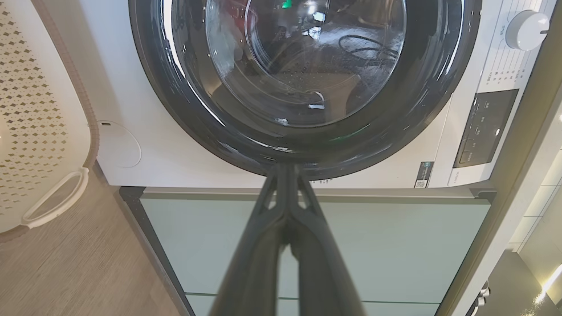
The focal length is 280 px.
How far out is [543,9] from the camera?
355 mm

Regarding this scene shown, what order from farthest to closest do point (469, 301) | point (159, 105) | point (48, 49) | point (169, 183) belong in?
point (469, 301), point (169, 183), point (159, 105), point (48, 49)

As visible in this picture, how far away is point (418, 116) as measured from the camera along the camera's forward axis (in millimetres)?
432

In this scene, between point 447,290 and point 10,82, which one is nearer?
point 10,82

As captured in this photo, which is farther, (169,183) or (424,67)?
(169,183)

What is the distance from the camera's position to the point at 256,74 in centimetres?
46.3

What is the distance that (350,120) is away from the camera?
477 mm

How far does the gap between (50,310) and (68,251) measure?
0.105 metres

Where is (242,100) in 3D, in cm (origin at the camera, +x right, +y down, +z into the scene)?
(-6.6, -10.0, 48.2)

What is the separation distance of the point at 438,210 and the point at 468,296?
0.353m

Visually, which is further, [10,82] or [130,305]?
[130,305]

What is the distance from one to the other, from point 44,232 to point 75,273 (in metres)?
0.127

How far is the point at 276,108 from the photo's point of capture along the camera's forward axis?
1.595ft

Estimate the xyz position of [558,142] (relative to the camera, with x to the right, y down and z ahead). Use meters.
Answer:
(0.495, -0.026, 0.457)

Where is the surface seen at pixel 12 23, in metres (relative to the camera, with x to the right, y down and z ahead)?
(-0.352, -0.175, 0.352)

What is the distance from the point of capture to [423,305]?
32.09 inches

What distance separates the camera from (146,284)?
859mm

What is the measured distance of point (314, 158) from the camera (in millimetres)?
497

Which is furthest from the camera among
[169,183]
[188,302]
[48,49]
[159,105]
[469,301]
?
[188,302]

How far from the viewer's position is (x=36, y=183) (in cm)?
40.1

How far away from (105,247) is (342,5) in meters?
0.724

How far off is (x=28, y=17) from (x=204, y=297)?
83.4 centimetres

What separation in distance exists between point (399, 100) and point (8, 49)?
570mm
